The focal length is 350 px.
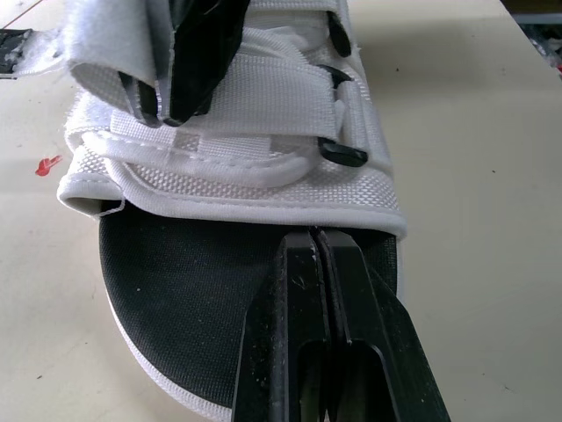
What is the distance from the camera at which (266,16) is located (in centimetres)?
10.9

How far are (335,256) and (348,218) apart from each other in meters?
0.024

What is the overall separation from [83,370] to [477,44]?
10.29 inches

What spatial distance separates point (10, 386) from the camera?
3.93 inches

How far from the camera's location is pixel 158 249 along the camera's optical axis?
0.349 ft

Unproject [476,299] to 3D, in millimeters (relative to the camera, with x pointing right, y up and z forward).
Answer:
(62, -29, 111)

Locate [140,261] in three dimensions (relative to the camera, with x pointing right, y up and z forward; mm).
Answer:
(-44, -15, 105)

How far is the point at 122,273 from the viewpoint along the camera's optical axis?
10.4 centimetres

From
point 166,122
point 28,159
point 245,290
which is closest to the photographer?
point 166,122

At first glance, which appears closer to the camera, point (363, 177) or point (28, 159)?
point (363, 177)

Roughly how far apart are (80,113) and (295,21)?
0.073 metres

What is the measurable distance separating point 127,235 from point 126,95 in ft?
0.174

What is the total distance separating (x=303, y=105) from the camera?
0.092 metres

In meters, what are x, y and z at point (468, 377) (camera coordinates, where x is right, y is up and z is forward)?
(0.053, -0.048, 0.098)

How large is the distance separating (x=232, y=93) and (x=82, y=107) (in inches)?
1.93

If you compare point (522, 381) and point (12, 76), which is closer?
point (522, 381)

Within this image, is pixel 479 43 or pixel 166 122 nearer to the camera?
pixel 166 122

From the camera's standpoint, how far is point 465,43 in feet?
0.708

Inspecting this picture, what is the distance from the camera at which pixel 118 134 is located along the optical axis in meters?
0.094

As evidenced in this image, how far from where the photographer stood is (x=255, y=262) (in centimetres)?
10.1

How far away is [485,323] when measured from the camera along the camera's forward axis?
107mm

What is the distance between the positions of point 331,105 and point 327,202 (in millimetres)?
27

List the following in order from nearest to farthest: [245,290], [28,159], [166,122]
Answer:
1. [166,122]
2. [245,290]
3. [28,159]
